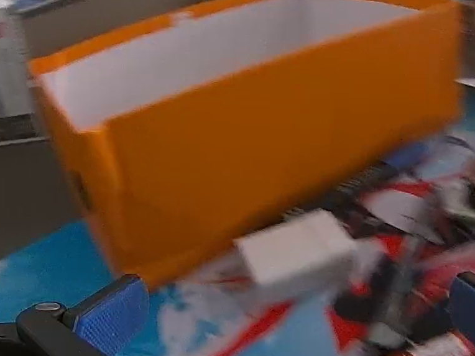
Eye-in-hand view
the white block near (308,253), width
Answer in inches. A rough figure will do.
Around 2 in

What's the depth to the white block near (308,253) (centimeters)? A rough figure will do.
Around 23 cm

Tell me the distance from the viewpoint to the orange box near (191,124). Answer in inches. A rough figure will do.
Around 9 in

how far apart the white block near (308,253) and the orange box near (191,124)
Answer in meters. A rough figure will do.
Around 0.09 m

